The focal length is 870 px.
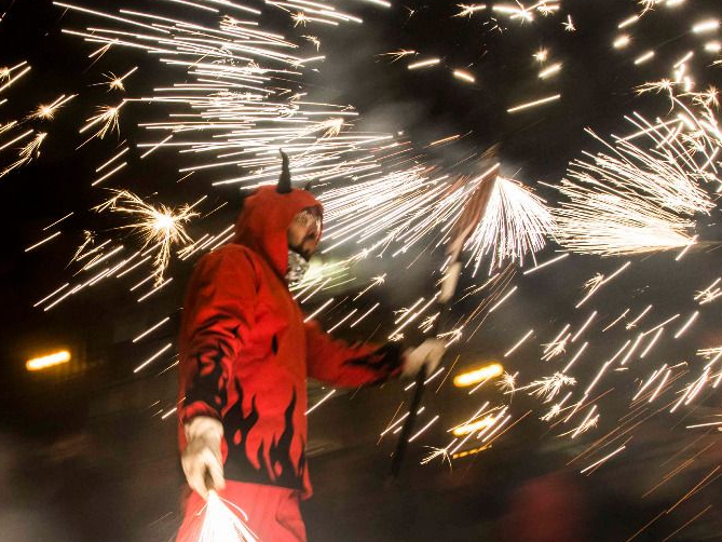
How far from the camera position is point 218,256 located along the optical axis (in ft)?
8.99

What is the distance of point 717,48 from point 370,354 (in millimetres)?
4020

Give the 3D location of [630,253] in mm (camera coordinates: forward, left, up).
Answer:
(7202, -1998, 104)

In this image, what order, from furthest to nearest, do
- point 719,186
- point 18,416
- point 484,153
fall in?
point 719,186 > point 18,416 > point 484,153

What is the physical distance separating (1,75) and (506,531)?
4.08m

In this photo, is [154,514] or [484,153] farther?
[154,514]

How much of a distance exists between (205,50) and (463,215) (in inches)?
70.5

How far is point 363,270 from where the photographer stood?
6.44m

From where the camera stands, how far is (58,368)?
5.79 metres

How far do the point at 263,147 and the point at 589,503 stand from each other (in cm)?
292

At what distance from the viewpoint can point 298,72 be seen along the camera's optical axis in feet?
15.6

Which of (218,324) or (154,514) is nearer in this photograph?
(218,324)

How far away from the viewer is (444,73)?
5.14 metres

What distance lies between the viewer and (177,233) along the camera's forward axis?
5.70 metres

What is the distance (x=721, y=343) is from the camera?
269 inches

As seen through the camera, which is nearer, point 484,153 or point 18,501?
point 484,153

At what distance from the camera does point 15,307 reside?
17.6 feet

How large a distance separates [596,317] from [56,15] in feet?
16.2

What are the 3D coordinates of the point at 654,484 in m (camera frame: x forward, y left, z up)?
(5.58, -1.74, -1.31)

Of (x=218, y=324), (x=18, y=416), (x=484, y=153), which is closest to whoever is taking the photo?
(x=218, y=324)

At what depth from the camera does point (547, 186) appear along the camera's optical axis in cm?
580

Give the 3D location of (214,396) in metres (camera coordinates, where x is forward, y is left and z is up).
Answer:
(2.43, 0.42, -0.36)

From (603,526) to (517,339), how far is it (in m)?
2.57
